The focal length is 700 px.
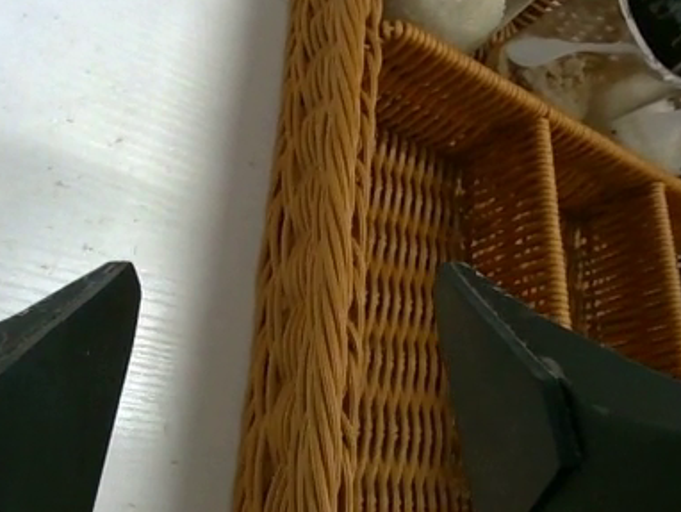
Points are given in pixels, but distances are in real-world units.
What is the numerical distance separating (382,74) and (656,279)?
164mm

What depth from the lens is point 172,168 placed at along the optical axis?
253mm

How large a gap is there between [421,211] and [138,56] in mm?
139

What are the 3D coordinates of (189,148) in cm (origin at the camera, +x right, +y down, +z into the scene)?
(-5.7, -4.1, 26.0)

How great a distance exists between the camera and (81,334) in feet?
0.375

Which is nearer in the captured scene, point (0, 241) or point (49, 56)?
point (0, 241)

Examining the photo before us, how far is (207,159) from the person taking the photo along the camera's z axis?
0.264m

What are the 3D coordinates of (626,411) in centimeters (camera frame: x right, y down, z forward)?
(2.8, 1.5, 7.2)

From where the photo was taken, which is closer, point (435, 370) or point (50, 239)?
point (50, 239)

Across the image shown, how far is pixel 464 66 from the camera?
0.273 m

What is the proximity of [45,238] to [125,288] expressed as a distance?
91 mm

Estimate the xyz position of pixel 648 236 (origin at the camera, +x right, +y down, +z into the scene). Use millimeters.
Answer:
(147, -10, 339)

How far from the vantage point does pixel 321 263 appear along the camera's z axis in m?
0.211

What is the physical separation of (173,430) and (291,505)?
0.173 ft

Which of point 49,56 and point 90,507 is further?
point 49,56

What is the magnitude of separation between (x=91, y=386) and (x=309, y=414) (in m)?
0.086

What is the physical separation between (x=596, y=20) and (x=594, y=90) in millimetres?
32

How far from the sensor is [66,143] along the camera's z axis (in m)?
0.232

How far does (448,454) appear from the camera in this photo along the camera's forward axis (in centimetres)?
28.1

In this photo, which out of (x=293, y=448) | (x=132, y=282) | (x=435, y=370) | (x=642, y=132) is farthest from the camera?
(x=642, y=132)

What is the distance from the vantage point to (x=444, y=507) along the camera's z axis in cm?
27.4

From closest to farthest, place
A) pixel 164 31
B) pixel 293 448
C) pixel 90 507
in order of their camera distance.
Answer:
pixel 90 507 < pixel 293 448 < pixel 164 31

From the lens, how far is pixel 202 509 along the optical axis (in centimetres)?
22.7
